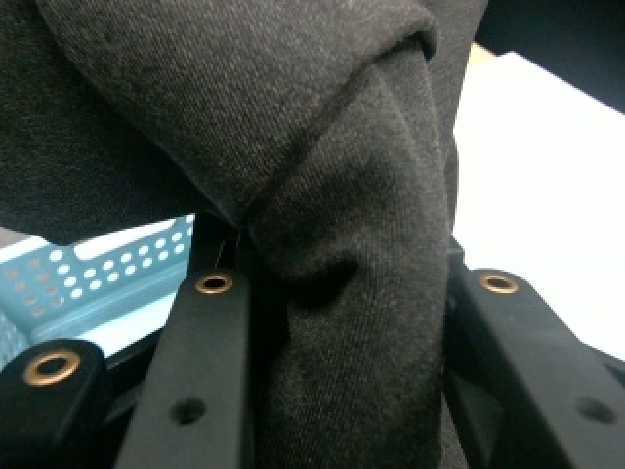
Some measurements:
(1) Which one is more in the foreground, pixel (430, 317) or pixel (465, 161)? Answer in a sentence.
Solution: Of the two, pixel (430, 317) and pixel (465, 161), the one nearest the camera is pixel (430, 317).
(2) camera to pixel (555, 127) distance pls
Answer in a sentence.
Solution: Seen from the camera, pixel (555, 127) lies at a depth of 63.4 centimeters.
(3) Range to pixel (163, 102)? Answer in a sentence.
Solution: Pixel (163, 102) sits 6.6 centimeters from the camera.
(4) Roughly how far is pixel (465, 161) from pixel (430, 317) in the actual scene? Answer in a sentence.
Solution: Pixel (430, 317) lies at a distance from pixel (465, 161) of about 52.1 centimeters.
